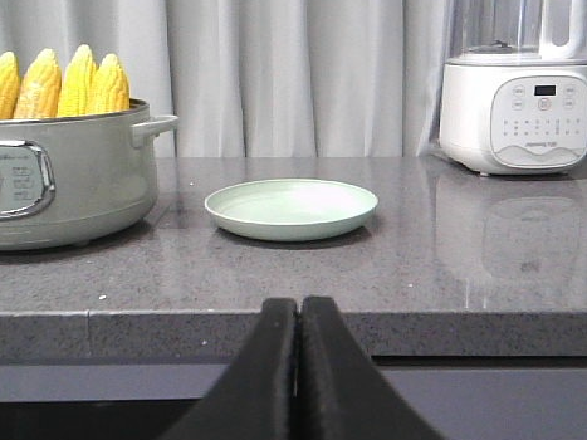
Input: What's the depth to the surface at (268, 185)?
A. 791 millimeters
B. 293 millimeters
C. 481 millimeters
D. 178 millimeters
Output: A
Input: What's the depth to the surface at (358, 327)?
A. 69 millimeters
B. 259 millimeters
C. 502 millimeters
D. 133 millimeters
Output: C
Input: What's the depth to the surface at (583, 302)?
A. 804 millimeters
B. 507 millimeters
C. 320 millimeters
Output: B
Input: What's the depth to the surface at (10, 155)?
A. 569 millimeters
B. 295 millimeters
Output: A
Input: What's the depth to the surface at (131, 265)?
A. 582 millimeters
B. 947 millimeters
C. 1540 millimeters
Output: A
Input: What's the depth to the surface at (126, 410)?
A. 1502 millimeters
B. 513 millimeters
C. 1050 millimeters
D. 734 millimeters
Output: B
